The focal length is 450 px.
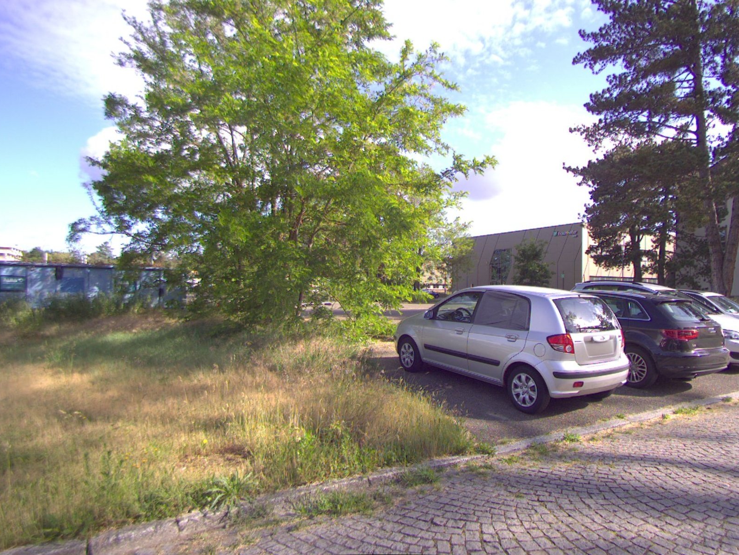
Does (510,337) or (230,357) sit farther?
(230,357)

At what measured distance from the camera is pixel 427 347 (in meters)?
7.19

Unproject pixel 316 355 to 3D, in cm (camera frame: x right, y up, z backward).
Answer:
(-83, -120, -732)

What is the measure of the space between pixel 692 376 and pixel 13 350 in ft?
38.7

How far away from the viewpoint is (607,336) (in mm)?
5622

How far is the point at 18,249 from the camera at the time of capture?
16.2m

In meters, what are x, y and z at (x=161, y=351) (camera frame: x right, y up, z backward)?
(-3.60, -1.24, -8.07)

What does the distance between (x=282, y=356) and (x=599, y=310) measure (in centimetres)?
499

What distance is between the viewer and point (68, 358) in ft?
25.2

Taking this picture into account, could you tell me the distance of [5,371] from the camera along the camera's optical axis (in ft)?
22.5

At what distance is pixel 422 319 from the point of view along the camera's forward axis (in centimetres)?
727

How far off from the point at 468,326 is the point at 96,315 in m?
11.2

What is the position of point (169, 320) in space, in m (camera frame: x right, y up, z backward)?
(-4.78, -1.00, -11.10)

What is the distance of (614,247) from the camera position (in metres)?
45.9

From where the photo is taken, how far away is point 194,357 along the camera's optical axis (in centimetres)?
774

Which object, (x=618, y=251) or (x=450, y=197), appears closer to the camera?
(x=450, y=197)

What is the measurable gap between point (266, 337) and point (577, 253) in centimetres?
5978

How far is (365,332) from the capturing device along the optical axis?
11.5 metres

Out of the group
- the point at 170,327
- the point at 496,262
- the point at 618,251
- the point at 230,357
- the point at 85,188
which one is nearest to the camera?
the point at 230,357

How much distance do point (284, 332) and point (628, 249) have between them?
4393cm

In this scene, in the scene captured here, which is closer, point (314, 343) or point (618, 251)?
point (314, 343)

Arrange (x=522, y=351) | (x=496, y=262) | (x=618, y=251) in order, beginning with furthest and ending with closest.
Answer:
(x=496, y=262) → (x=618, y=251) → (x=522, y=351)

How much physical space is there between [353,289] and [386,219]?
1.63m
